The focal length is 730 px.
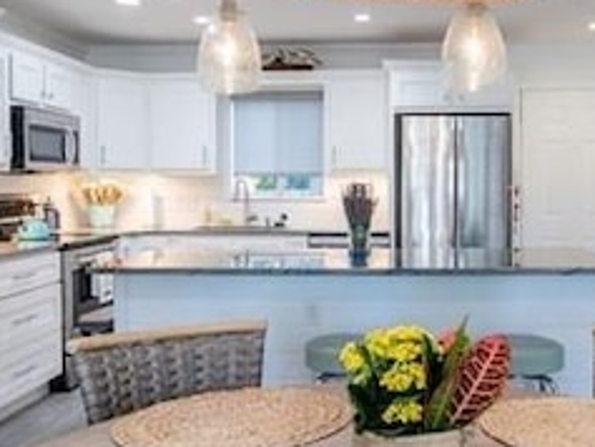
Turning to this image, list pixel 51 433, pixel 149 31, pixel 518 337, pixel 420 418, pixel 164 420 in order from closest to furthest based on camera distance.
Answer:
pixel 420 418 → pixel 164 420 → pixel 518 337 → pixel 51 433 → pixel 149 31

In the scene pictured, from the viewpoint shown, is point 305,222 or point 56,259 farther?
point 305,222

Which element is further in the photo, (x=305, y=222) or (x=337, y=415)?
(x=305, y=222)

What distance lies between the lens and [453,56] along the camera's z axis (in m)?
2.82

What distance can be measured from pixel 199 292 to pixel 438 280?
0.93 m

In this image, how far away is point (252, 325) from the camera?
190 cm

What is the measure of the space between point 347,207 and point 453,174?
219 cm

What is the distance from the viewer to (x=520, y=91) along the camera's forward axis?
5551 mm

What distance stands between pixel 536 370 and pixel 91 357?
149 cm

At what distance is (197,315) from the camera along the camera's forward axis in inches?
114

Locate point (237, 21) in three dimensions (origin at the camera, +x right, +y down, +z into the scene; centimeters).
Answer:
(-23, -79, 278)

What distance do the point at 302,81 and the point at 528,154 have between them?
1861mm

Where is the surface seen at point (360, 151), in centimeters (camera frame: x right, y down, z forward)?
(49, -56, 551)

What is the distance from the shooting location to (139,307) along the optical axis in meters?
2.90

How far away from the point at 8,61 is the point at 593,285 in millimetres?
3371

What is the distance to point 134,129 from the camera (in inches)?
220

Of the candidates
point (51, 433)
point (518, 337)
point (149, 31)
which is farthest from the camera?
point (149, 31)

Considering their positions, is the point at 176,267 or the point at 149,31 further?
the point at 149,31

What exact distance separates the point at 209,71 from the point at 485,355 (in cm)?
205

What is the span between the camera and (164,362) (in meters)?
1.79

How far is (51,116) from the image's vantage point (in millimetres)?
4643

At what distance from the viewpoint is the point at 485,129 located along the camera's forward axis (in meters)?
5.10

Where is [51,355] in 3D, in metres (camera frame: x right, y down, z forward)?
(-1.35, 0.72, 4.23)
